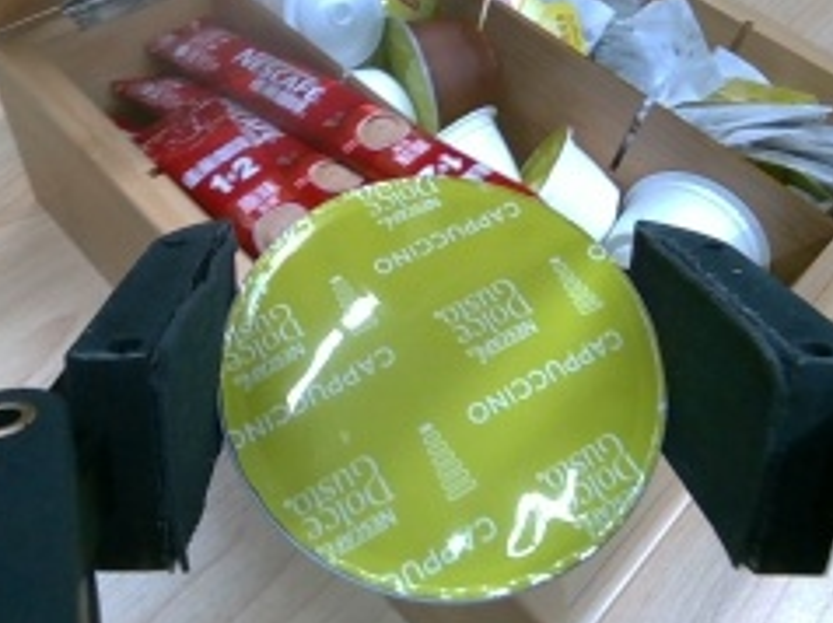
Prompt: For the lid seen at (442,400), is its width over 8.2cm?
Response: No

